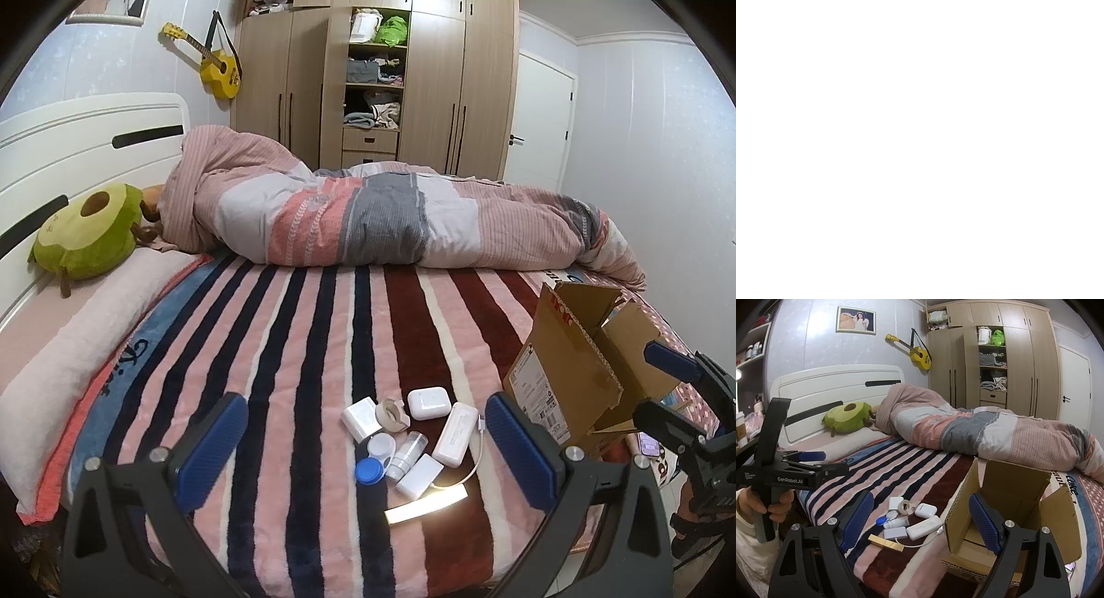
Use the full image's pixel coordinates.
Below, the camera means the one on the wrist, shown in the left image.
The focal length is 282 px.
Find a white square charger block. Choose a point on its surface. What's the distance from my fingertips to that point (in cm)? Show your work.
Where the fingertips would meet: pixel (366, 384), depth ≈ 13.1 cm
White square charger block: pixel (360, 416), depth ≈ 30.8 cm
Ahead = object depth - fingertip depth = 30.8 - 13.1 = 17.7 cm
Right of the fingertips ≈ -0.7 cm
Down from the fingertips ≈ 8.7 cm
Total distance = √(ahead² + right² + down²) = √(17.7² + (-0.7)² + 8.7²) = 19.7 cm
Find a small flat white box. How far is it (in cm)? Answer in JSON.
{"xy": [420, 475], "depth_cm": 25.8}
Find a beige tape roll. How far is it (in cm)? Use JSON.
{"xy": [392, 414], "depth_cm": 31.1}
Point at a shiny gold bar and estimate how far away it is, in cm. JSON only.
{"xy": [425, 504], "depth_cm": 22.8}
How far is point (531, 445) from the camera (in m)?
0.072
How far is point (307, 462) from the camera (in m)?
0.278
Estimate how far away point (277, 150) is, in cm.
87.1
